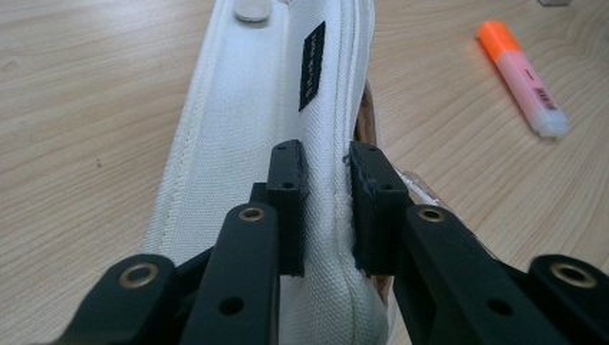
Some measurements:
Measured across, the pink highlighter @ column 549, row 120 comes to 1.0 in.
